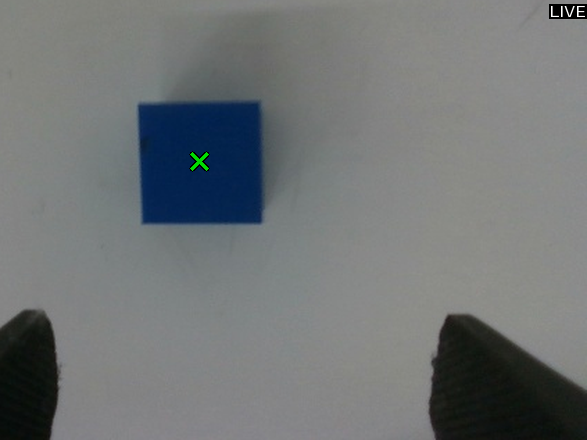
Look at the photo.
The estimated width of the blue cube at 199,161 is 52 millimeters.
